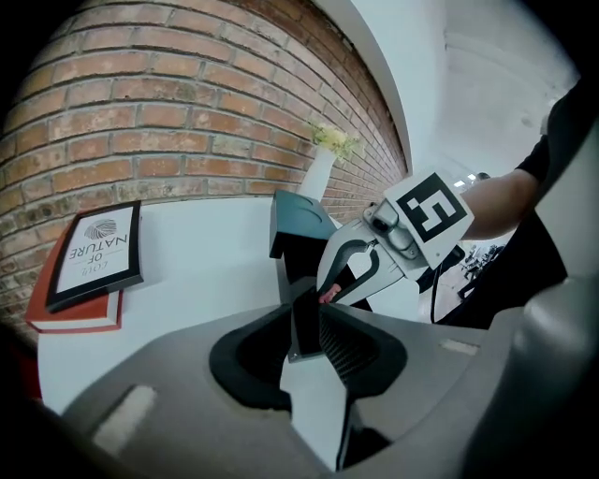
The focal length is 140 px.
* **camera proximity the knife at x=327, y=296 vs pixel x=266, y=170:** The knife at x=327, y=296.
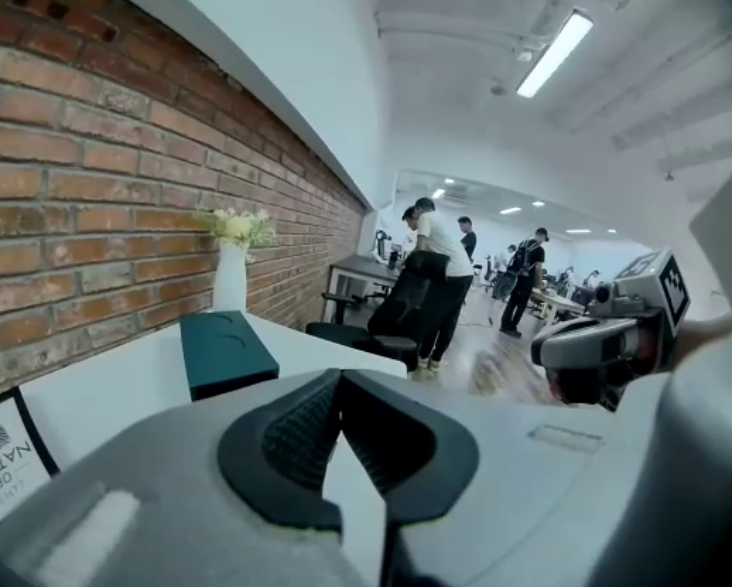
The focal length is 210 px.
* **camera proximity the box at x=228, y=351 vs pixel x=218, y=232:** The box at x=228, y=351.
